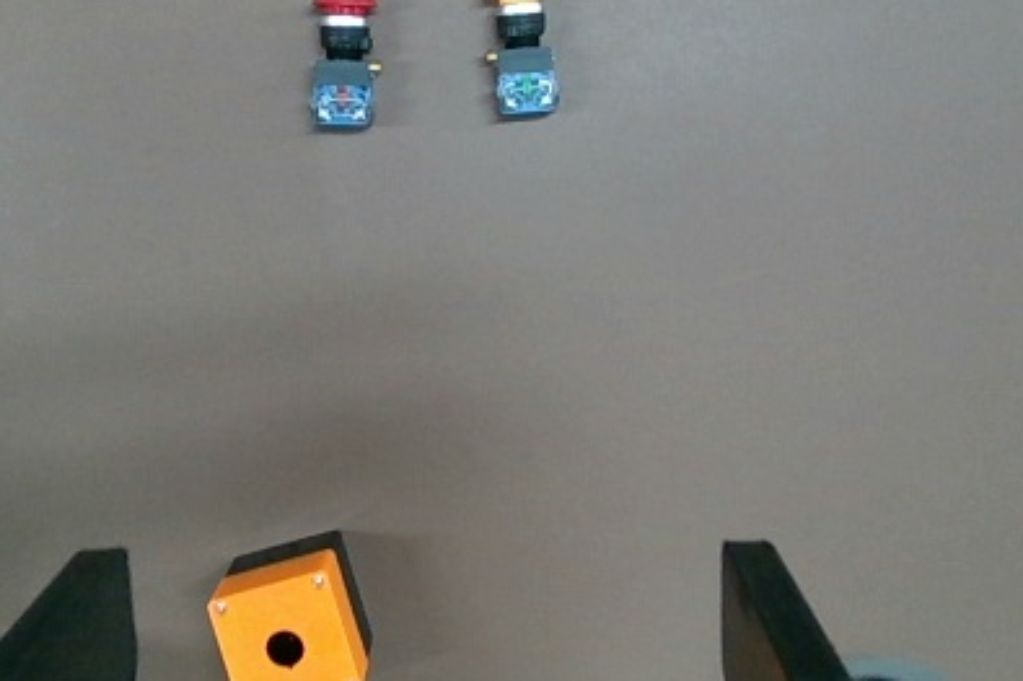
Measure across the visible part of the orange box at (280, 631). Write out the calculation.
Actual span: about 8.1 cm
Opposite edges: (220, 649), (360, 609)
Span in the image = sqrt((360 - 220)^2 + (649 - 609)^2) = 146 px
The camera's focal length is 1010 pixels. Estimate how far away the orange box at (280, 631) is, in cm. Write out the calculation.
Distance from the camera = focal length * actual span / span in the image = 1010 * 8.1 / 146 = 56.0 cm
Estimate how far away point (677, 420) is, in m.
0.630
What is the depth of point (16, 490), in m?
0.626
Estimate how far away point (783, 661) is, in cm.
11.6
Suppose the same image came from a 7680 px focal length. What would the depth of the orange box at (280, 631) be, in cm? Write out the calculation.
Distance from the camera = focal length * actual span / span in the image = 7680 * 8.1 / 146 = 426.1 cm
